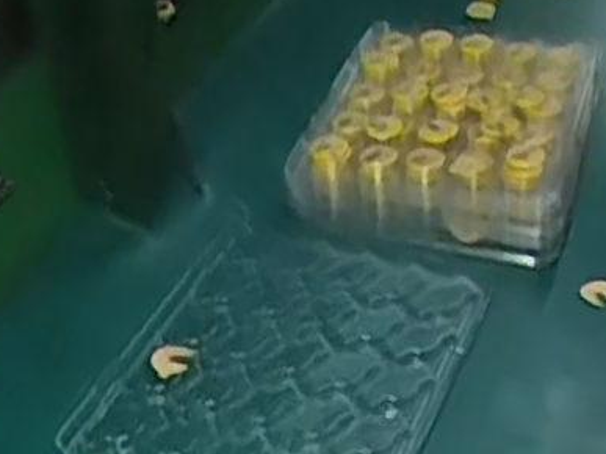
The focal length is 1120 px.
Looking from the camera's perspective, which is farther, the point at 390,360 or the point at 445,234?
the point at 445,234

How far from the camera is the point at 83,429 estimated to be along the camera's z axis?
1.617ft

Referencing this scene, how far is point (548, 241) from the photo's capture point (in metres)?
0.554

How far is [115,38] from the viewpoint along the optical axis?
0.542m

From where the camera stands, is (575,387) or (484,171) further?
(484,171)

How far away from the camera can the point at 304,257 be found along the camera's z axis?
0.571 m

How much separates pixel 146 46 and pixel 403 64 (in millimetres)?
164

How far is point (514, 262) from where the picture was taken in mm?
559

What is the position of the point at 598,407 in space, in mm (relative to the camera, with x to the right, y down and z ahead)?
(134, 82, 496)

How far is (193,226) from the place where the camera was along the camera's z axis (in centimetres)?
59.1

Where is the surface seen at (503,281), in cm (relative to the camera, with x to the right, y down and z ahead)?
(9.9, 2.7, 54.8)

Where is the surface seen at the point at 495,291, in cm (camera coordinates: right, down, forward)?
(9.4, 3.2, 53.8)

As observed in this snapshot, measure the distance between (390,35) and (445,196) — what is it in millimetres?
149

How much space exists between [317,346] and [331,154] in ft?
0.368

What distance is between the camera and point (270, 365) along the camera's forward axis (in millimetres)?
516

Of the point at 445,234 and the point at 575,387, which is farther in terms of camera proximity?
the point at 445,234

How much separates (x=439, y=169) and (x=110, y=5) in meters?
0.177

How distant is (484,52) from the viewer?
65.5 centimetres

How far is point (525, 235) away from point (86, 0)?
240mm

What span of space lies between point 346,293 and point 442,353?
0.191 feet

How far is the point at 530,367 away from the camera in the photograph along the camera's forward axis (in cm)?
50.5
